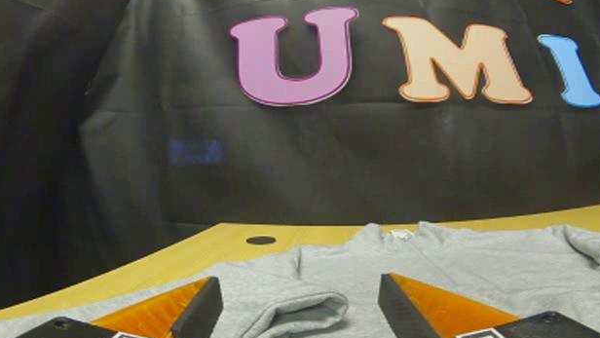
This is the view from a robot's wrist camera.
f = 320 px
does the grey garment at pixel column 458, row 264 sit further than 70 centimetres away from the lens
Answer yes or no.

no

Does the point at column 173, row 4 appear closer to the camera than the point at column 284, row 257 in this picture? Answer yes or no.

no

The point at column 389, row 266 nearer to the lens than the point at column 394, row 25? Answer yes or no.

yes

